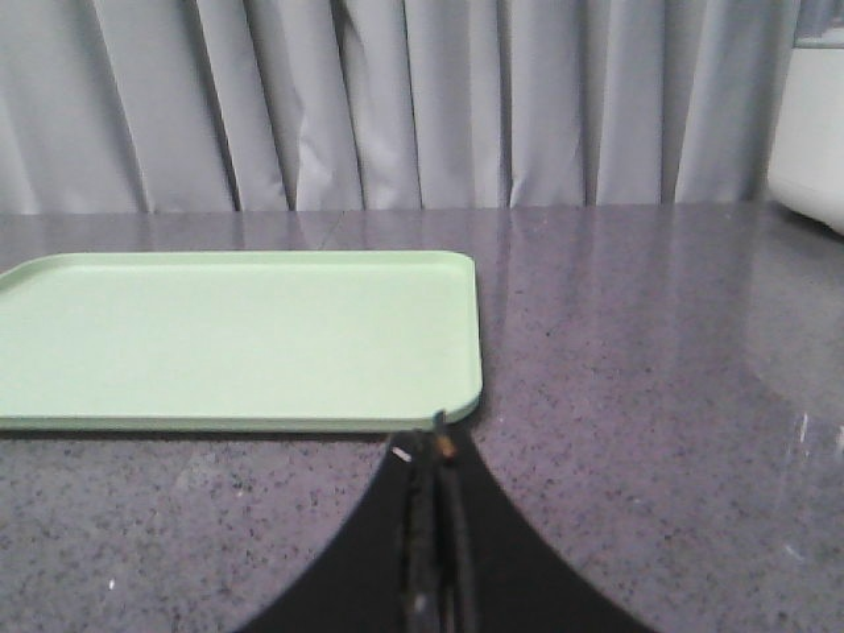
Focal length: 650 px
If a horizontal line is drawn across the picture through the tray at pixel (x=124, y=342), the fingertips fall below it.
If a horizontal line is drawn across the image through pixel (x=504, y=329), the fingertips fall below it.
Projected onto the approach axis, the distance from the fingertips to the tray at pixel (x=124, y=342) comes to 11.1 inches.
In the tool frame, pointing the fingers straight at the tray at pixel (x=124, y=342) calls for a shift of 7.6 inches left and 3.9 inches down.
